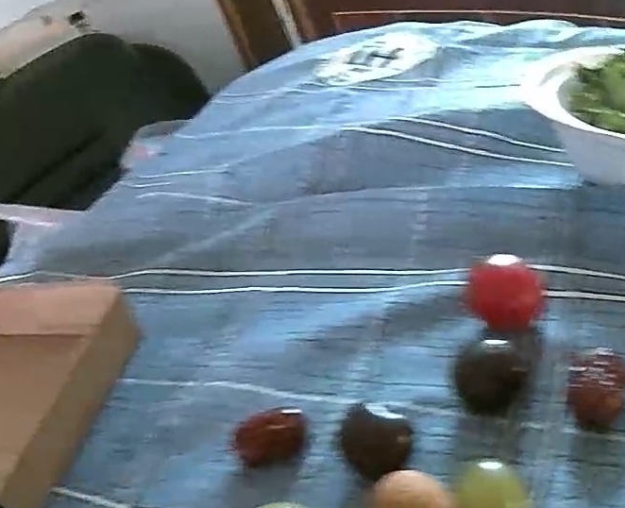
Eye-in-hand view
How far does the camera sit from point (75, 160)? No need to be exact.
Around 117 cm
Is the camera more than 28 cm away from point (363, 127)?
Yes
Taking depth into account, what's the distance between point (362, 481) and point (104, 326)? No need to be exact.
Around 16 cm
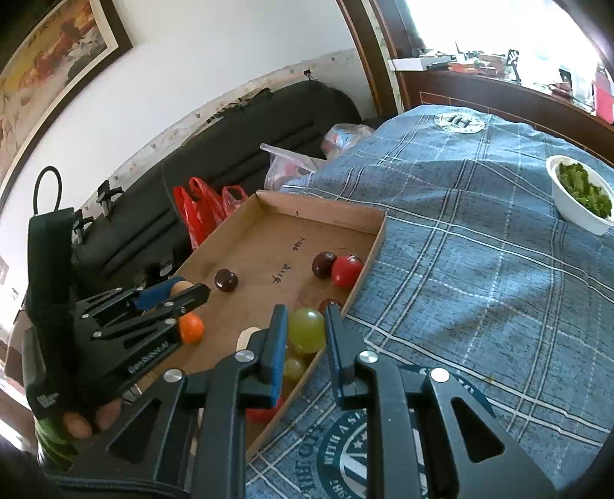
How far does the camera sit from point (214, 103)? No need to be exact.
Around 103 cm
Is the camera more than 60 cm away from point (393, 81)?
Yes
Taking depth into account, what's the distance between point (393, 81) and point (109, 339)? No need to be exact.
Around 155 cm
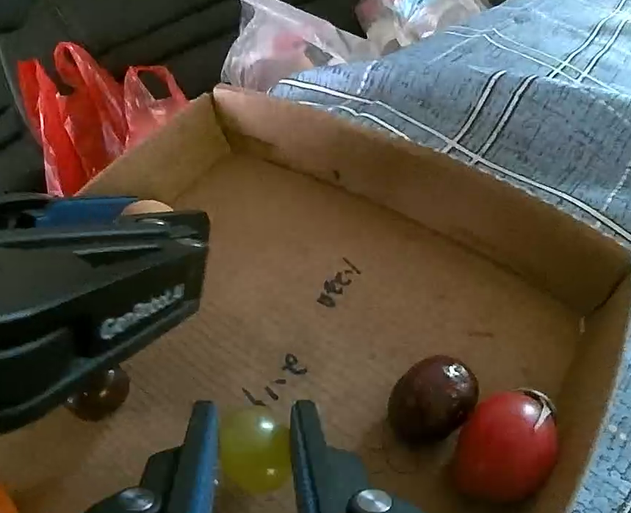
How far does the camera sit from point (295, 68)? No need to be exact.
Around 71 cm
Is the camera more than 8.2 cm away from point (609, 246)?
Yes
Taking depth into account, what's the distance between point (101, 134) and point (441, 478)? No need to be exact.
Around 87 cm
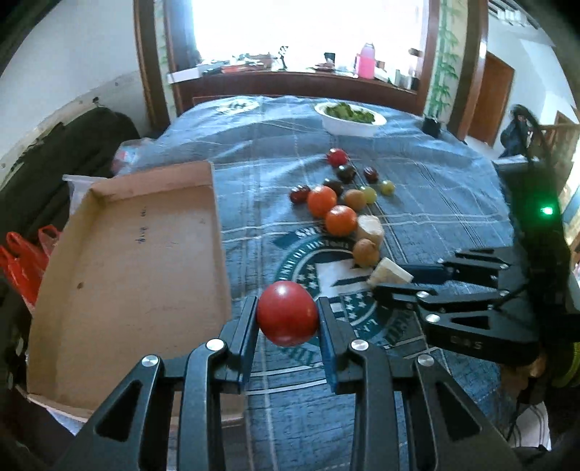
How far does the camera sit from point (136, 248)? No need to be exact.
Around 21 cm
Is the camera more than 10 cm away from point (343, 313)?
Yes
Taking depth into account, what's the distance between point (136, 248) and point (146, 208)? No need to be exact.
Around 7 cm
